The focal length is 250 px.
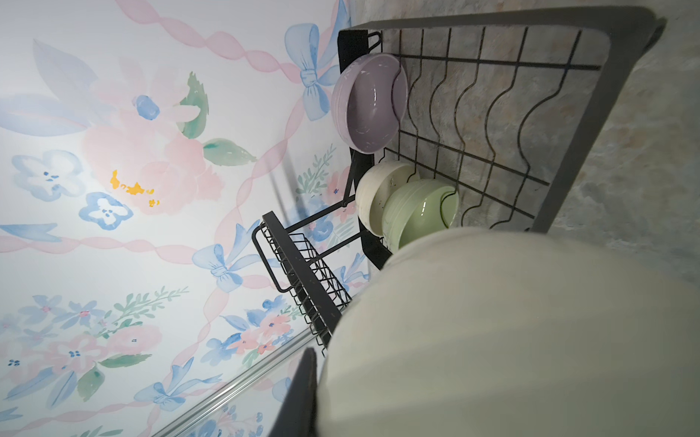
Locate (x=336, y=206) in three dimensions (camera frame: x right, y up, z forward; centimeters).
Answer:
(-2.7, 2.1, 47.2)

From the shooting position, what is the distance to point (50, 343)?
404mm

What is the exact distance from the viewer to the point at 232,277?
55.1 cm

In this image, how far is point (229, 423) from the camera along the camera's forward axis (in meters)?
0.675

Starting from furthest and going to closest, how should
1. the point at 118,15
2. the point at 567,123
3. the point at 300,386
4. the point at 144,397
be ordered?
1. the point at 144,397
2. the point at 118,15
3. the point at 567,123
4. the point at 300,386

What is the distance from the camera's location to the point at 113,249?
392 mm

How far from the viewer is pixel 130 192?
0.369 metres

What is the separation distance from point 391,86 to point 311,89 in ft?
0.527

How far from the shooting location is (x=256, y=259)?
56.4cm

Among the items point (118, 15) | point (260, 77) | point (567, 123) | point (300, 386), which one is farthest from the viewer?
point (260, 77)

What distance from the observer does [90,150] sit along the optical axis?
320 millimetres

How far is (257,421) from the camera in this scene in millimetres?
675

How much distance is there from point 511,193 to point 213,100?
429 mm

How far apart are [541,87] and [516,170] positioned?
0.081 metres

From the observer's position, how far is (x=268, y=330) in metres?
0.702

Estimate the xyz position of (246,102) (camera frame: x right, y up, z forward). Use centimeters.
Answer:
(-17.0, 17.5, 39.9)

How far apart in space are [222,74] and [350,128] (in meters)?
0.210

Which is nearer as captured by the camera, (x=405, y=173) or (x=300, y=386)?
(x=300, y=386)

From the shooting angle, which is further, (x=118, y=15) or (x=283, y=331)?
(x=283, y=331)

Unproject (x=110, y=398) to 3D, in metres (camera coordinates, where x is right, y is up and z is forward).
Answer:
(-0.542, -0.381, 0.523)

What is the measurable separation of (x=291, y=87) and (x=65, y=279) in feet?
1.552

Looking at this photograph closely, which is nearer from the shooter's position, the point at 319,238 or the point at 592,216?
the point at 592,216

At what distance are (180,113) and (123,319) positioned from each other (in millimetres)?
396
